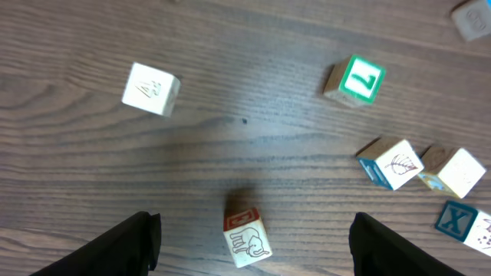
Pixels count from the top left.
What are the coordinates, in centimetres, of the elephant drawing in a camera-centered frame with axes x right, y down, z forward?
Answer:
(0.5, 8.2, 18.6)
